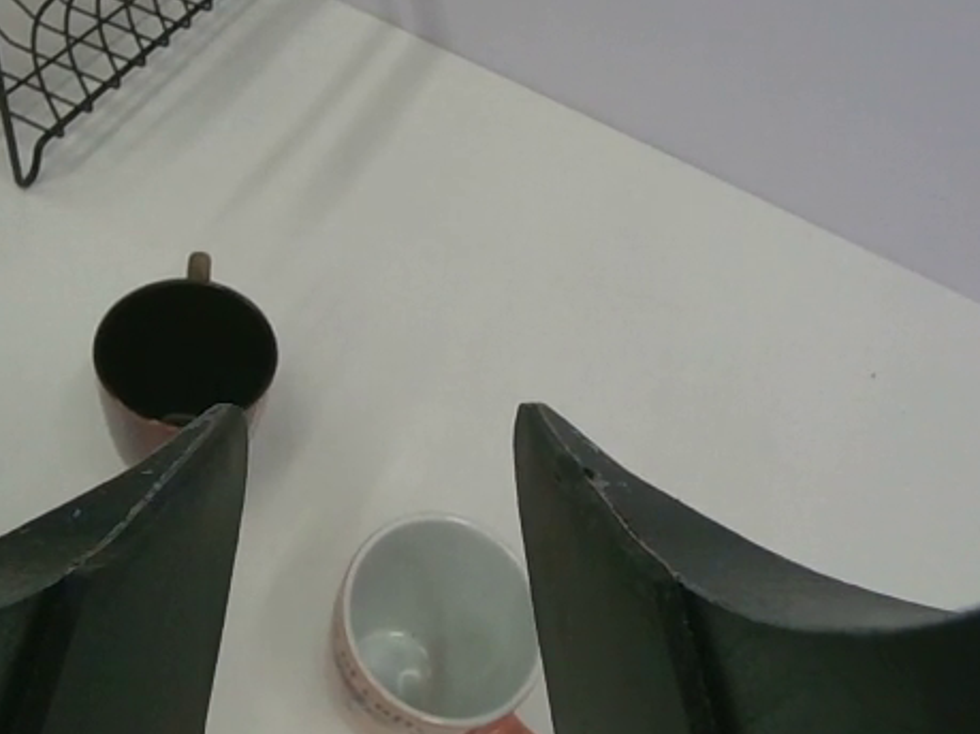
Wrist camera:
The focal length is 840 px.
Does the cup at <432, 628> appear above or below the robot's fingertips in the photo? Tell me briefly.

In the photo, the cup at <432, 628> is below the robot's fingertips.

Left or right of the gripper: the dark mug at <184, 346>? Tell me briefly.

Looks like left.

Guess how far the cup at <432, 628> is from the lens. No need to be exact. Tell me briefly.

Maybe 33 cm.

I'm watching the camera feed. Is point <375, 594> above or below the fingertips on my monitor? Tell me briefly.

Point <375, 594> appears below the fingertips in the image.

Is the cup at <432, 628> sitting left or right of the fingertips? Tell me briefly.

Confirmed: right.

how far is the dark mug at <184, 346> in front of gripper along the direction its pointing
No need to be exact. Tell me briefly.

Still 13 cm.

